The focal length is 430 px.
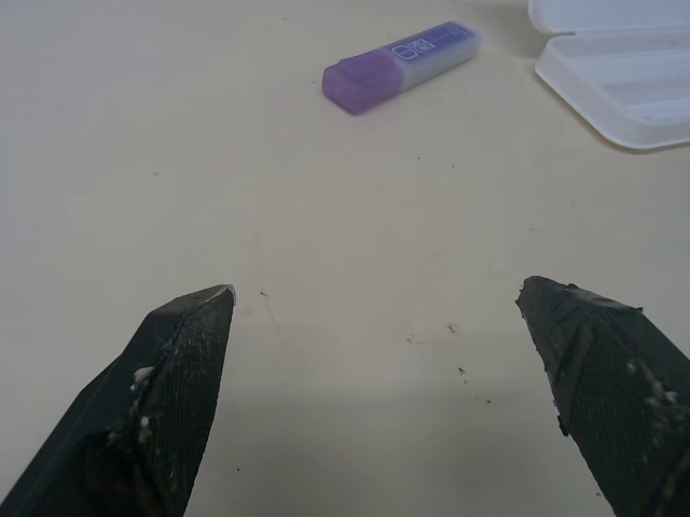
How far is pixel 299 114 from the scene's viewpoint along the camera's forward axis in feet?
0.704

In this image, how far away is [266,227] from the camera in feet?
0.553

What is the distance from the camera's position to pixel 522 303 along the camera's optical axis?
0.324 ft

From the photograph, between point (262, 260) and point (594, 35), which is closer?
point (262, 260)

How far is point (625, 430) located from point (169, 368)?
74 mm

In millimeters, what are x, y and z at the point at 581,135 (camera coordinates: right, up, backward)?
(130, 69, -231)

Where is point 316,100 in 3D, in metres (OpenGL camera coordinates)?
(-0.015, 0.085, -0.224)

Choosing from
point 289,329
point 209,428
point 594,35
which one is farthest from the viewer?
point 594,35

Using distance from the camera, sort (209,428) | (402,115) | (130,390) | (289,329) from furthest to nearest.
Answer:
(402,115) > (289,329) > (209,428) > (130,390)

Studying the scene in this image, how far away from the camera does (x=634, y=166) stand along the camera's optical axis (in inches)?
8.68

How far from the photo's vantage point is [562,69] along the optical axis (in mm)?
258

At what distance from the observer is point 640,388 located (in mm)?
64

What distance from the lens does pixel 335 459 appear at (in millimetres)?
112

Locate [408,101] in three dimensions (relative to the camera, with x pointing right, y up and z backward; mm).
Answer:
(35, 88, -233)

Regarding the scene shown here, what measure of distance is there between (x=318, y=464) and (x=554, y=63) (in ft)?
0.890

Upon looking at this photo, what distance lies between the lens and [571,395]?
82 mm

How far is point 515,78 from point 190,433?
274 mm

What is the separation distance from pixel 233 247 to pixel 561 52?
0.808 feet

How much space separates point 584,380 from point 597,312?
0.013 meters

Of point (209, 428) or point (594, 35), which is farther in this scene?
point (594, 35)

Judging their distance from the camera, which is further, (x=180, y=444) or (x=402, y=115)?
(x=402, y=115)

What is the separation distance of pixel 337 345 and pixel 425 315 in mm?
34

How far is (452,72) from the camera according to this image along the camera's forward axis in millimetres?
259
